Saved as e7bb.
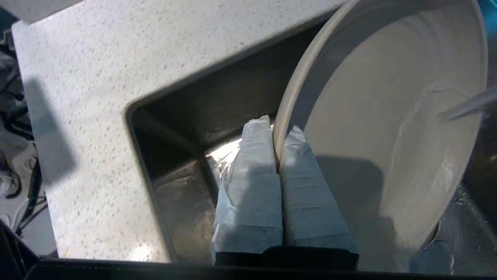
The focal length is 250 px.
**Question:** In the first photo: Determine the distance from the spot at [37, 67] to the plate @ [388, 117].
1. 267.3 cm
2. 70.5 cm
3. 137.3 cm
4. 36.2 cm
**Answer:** 4. 36.2 cm

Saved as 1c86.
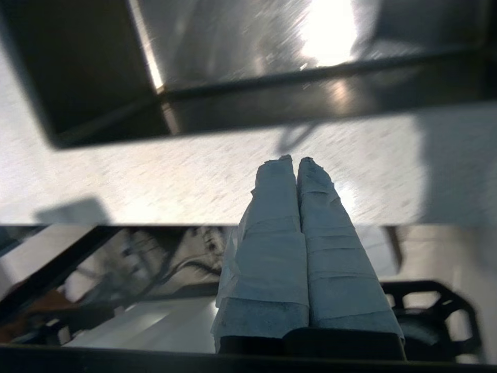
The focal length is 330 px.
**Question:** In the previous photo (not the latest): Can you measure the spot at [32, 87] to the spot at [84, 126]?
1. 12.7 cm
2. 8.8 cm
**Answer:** 2. 8.8 cm

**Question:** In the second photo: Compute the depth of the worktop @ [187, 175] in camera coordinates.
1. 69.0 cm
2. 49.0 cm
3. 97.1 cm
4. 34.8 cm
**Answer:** 4. 34.8 cm

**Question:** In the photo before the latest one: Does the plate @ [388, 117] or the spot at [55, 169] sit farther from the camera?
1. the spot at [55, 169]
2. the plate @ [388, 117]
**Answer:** 1. the spot at [55, 169]

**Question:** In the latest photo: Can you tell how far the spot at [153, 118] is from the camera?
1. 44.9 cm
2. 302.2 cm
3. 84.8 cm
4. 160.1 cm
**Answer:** 1. 44.9 cm

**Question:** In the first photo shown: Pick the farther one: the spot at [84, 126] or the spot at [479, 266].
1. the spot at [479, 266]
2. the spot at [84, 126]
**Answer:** 1. the spot at [479, 266]

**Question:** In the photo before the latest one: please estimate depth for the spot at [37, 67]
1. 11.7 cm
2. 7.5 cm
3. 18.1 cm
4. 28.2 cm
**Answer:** 4. 28.2 cm

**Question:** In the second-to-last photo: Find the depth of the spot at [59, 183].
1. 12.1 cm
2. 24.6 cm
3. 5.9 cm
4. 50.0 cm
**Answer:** 2. 24.6 cm

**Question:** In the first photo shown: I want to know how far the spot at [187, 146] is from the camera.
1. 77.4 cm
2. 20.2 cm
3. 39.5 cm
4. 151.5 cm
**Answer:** 3. 39.5 cm

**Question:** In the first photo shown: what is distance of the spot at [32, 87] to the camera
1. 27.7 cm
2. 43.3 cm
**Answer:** 1. 27.7 cm

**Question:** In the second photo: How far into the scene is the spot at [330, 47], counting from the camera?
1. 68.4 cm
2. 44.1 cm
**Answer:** 2. 44.1 cm

